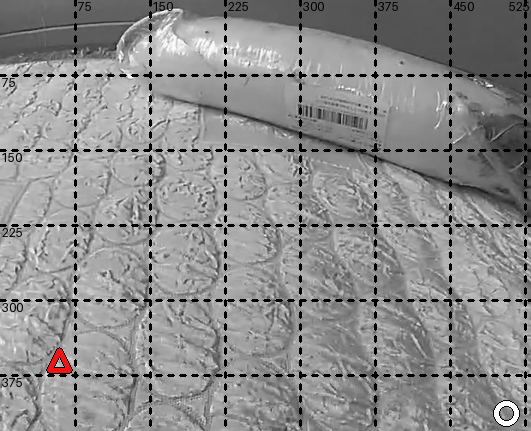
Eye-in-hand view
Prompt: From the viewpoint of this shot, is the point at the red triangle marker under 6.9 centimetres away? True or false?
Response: false

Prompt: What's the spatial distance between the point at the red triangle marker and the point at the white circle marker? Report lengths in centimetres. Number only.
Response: 16.5

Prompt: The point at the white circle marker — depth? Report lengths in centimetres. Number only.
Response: 14.7

